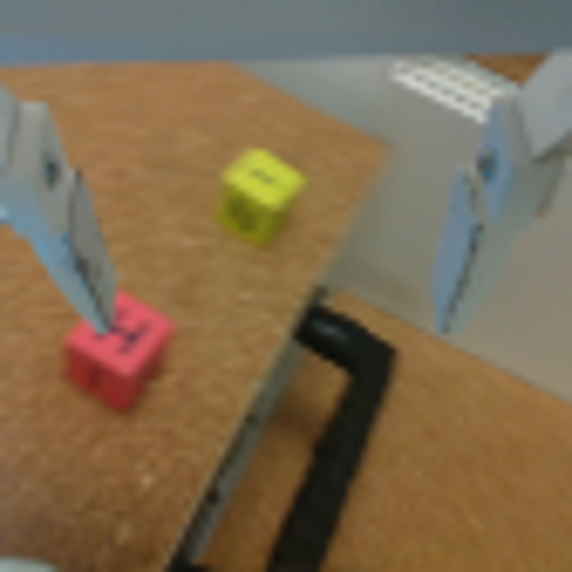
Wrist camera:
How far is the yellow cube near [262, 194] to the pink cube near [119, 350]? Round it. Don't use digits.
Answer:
twelve centimetres
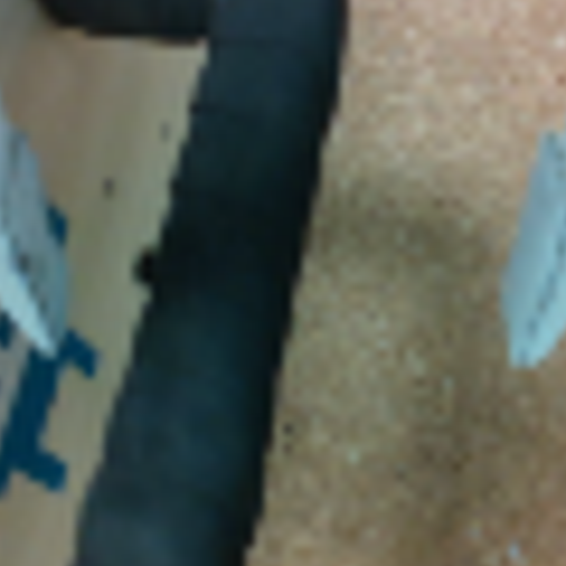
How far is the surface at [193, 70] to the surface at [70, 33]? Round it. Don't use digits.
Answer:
eight centimetres
